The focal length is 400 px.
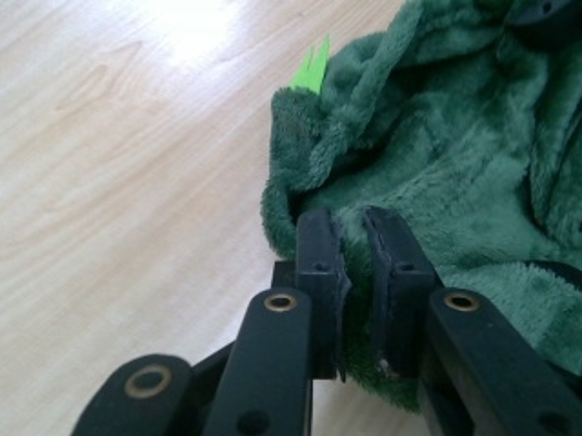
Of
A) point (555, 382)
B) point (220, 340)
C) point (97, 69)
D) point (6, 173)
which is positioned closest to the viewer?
point (555, 382)

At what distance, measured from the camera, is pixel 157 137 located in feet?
0.667

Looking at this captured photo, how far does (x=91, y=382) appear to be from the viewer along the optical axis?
0.155 m

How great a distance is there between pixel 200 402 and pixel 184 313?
0.347 ft

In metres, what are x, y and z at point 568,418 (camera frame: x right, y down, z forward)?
(0.033, 0.024, 0.045)

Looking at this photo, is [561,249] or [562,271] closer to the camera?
[562,271]

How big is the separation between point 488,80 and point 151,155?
0.501ft

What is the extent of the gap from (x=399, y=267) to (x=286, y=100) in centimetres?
7.5

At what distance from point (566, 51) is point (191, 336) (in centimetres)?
16.4

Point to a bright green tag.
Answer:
[313,69]

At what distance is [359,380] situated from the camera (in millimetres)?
91

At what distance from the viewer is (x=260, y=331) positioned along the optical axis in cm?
6.5

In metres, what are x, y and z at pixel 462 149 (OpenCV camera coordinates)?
(0.052, -0.021, 0.117)

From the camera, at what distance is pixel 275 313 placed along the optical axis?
6.9cm

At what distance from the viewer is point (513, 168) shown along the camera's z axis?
116mm

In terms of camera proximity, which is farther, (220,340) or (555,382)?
(220,340)

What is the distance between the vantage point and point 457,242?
10.4 cm

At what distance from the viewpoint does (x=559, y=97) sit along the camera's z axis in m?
0.116

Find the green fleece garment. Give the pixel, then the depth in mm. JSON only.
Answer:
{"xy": [484, 164], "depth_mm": 114}
